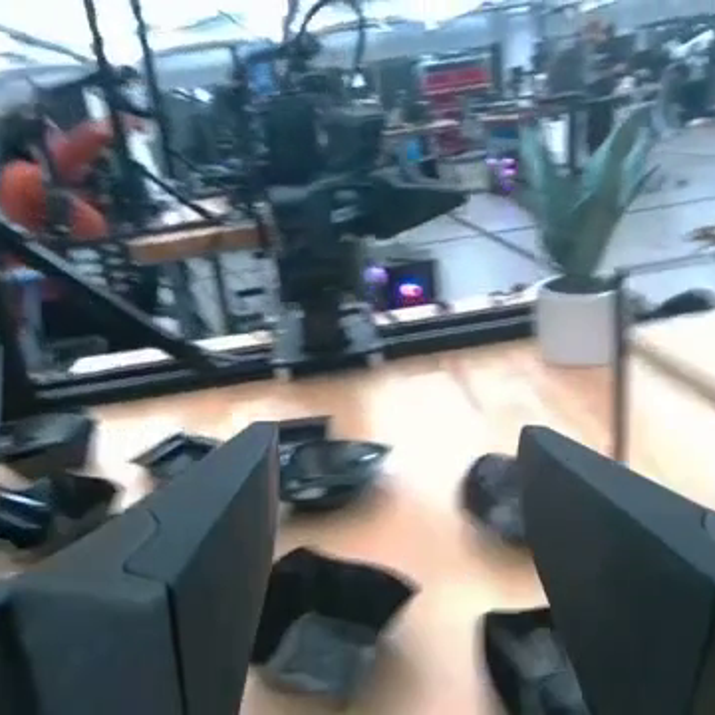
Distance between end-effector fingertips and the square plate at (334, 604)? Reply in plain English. roughly 0.290 m
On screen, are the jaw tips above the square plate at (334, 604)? yes
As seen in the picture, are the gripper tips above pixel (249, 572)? yes
